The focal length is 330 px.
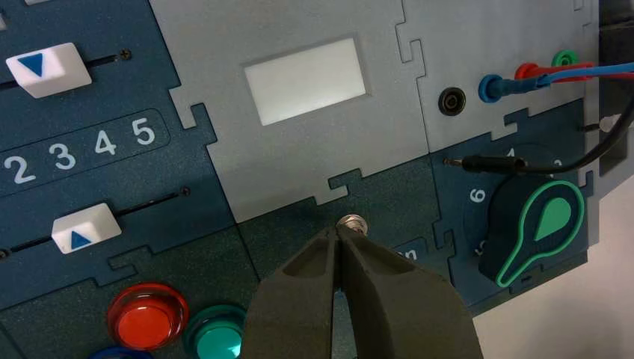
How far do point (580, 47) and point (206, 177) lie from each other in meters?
0.201

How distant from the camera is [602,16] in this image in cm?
16.8

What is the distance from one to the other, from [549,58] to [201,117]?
0.575 ft

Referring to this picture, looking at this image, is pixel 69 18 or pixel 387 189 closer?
pixel 69 18

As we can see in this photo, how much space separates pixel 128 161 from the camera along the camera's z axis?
128 millimetres

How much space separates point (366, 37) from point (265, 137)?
0.062 m

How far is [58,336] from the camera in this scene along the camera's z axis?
0.136 metres

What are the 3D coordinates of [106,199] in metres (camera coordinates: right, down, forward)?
(-0.084, 0.007, 0.129)

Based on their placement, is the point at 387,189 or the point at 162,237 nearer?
the point at 162,237

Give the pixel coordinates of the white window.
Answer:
[306,81]

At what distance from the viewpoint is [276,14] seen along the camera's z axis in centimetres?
13.0

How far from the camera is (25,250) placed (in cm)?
12.5

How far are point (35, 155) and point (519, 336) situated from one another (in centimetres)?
41.6

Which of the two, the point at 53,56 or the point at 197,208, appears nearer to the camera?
the point at 53,56

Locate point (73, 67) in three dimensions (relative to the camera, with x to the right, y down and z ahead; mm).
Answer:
(-81, -38, 107)

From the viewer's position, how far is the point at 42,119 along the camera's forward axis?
117 millimetres

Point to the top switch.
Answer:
(353, 223)

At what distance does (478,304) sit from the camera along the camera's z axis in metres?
0.194

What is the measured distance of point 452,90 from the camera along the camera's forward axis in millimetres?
154
